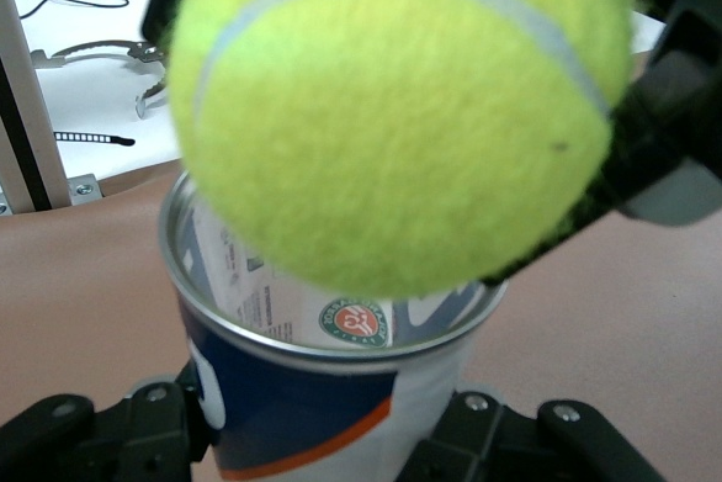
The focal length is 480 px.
fingertips to the tennis ball, full move in tool frame pls
Report lengths in mm. Roughly is fine. Tell me briefly.
17 mm to the right, 86 mm up and 98 mm back.
How far is it from the fingertips to the can (mm)? Roughly is fine. Tell me briefly.
About 86 mm from the can.
